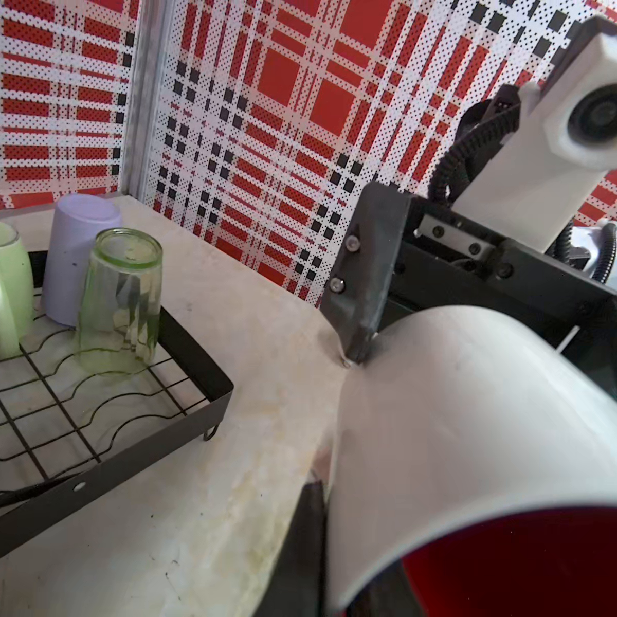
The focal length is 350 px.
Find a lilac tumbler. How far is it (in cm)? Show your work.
Location: (85, 215)
Opposite edges: (69, 325), (92, 195)
Apparent span = √((92 - 69)² + (325 - 195)²) = 132 px
Real span ≈ 14.7 cm
Depth = focal length × real span / apparent span = 350 × 14.7 / 132 = 39.0 cm
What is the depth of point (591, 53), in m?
0.118
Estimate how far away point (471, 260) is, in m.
0.179
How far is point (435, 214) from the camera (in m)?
0.177
